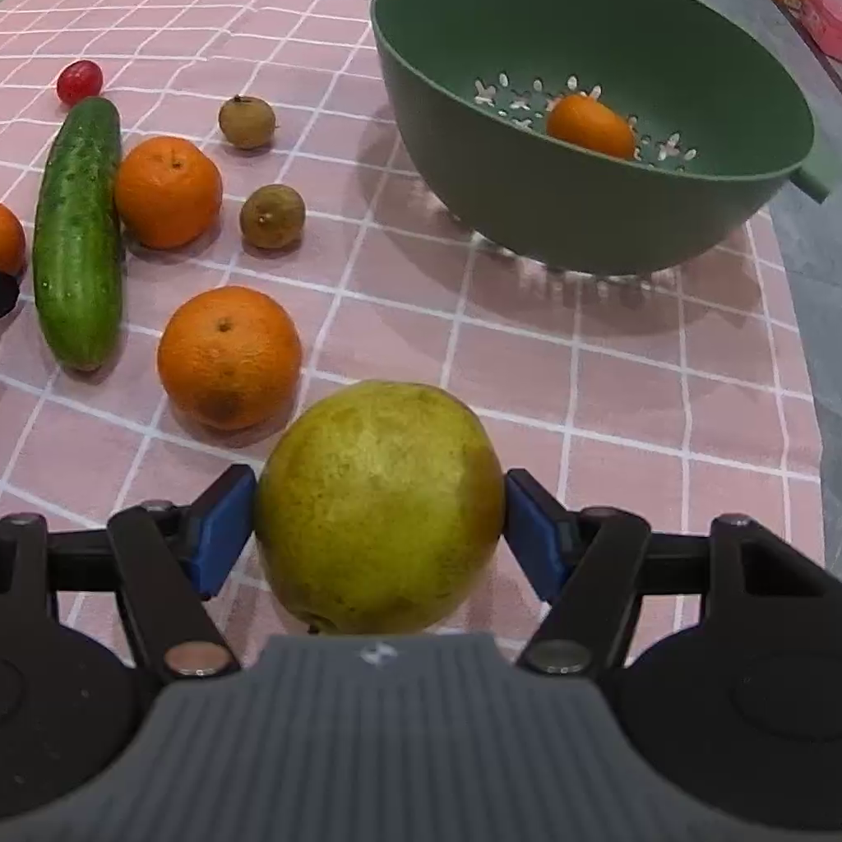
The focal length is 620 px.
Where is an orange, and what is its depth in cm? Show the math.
Location: (231, 349)
Edge pixels: (163, 383), (297, 332)
Size in pixels = sqrt((297 - 163)^2 + (383 - 332)^2) = 143 px
Real size: about 4.6 cm
Depth = focal length * real size / size in pixels = 620 * 4.6 / 143 = 19.9 cm
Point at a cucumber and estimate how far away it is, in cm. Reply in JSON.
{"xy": [76, 231], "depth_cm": 21.4}
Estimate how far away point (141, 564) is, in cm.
7.6
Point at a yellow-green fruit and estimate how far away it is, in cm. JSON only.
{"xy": [377, 517], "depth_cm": 11.0}
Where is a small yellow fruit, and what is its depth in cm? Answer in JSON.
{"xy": [245, 120], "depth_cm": 28.0}
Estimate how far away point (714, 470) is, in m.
0.204
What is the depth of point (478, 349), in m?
0.232
